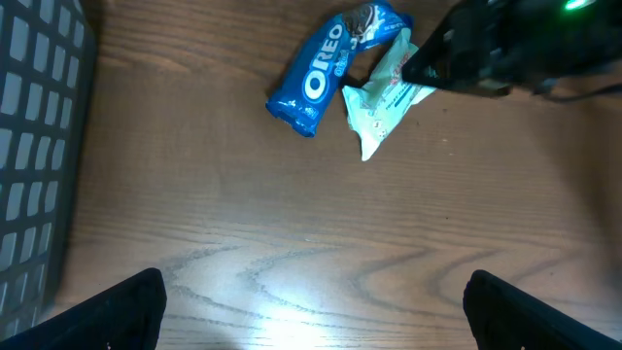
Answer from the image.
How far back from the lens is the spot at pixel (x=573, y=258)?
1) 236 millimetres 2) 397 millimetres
2
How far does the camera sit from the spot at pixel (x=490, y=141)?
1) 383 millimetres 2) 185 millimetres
1
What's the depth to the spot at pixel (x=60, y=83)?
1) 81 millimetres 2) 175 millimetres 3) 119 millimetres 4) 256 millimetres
4
